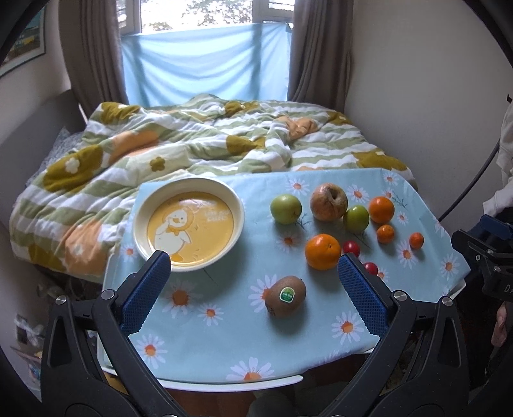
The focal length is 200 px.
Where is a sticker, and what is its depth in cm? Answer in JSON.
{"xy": [287, 293], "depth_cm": 23.4}
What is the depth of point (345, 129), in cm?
99.7
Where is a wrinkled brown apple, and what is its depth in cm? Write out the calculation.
Position in the image: (328, 200)
Edges: (328, 182), (328, 221)
Span in the image = 221 - 182 = 39 px
Physical span ≈ 6.8 cm
Distance from the camera = focal length · physical span / span in the image = 200 · 6.8 / 39 = 34.9 cm
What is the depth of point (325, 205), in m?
0.321
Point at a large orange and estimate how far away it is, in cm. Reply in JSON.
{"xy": [323, 251], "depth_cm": 26.9}
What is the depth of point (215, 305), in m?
0.249
